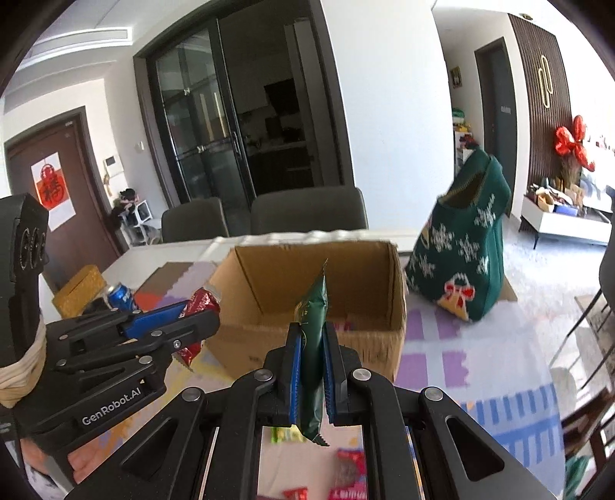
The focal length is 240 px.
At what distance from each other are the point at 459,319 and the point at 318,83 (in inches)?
56.71

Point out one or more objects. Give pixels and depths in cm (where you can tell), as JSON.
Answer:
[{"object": "dark green biscuit packet", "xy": [313, 327], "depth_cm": 10.7}, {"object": "yellow box", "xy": [79, 294]}, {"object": "green snowflake-patterned bag", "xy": [465, 258], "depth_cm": 28.4}, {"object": "red packet", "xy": [202, 304], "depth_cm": 14.6}]

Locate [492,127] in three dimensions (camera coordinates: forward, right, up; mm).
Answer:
(2057, 2431, 1845)

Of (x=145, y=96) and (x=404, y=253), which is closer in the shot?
(x=404, y=253)

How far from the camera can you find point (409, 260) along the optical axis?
1.297 feet

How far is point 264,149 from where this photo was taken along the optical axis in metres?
3.233

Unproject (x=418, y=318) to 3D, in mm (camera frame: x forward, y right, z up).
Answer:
(357, 178, -89)

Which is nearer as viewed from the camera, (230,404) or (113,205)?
(230,404)

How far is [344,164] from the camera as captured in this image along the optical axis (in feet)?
4.105

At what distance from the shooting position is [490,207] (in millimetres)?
252

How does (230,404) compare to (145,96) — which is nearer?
(230,404)

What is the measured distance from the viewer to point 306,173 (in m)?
3.271

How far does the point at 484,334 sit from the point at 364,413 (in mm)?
352

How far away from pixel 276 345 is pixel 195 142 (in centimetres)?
184.2

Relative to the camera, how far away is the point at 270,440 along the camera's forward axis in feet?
0.772

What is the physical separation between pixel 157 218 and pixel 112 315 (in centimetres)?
218.6

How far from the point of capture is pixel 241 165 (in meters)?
1.493

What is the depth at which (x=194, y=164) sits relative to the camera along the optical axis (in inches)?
63.37
